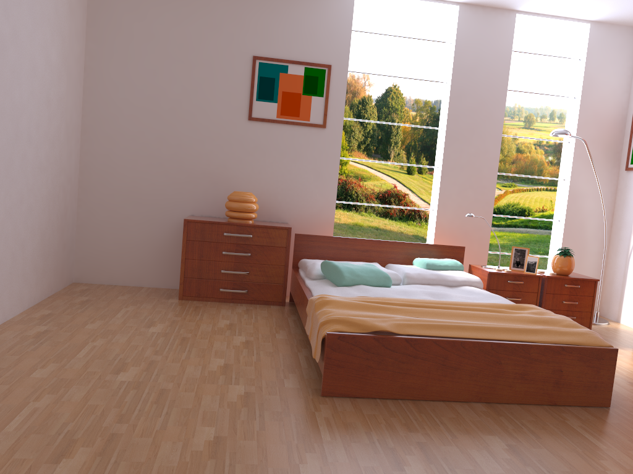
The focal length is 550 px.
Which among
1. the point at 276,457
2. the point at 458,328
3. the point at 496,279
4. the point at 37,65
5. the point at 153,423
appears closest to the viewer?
the point at 276,457

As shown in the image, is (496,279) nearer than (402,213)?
Yes

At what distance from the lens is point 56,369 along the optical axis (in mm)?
2531

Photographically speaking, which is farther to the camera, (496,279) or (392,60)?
(392,60)

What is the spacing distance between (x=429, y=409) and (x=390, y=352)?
299mm

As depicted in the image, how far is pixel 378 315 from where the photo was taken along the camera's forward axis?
2.77 m

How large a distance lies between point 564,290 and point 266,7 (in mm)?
3245

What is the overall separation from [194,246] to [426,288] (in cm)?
174

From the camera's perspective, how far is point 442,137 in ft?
15.7

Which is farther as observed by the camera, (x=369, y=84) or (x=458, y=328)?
(x=369, y=84)

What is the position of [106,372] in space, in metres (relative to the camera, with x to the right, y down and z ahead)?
(-0.98, 0.63, 2.55)

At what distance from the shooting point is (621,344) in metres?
3.99

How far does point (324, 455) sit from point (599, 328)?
3443 millimetres

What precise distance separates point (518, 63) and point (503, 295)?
3.66 m

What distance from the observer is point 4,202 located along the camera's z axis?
307cm

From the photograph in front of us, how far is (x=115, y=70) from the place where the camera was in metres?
4.33

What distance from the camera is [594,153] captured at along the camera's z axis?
192 inches

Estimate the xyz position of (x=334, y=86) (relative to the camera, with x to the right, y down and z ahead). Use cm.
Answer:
(15, -125, 455)

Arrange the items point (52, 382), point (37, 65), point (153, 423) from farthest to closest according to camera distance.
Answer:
point (37, 65) → point (52, 382) → point (153, 423)

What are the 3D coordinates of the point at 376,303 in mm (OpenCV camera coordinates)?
(332, 370, 3023)

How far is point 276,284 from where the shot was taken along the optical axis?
167 inches

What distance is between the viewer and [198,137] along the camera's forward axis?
4455mm

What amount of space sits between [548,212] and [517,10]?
281cm
